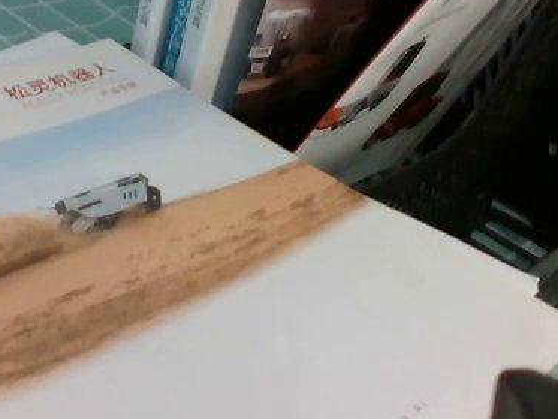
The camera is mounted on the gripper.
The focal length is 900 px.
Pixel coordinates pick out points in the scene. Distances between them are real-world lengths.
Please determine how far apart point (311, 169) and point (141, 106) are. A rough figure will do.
I'd say 81 mm.

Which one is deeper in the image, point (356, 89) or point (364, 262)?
My answer is point (356, 89).

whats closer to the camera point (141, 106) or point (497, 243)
I'd say point (141, 106).

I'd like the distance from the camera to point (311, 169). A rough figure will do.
Its depth is about 394 mm.

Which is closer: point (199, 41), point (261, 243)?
Point (261, 243), I think.

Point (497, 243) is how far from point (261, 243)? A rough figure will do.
About 264 mm, straight-line.

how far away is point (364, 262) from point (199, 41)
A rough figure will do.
Straight line: 136 mm.

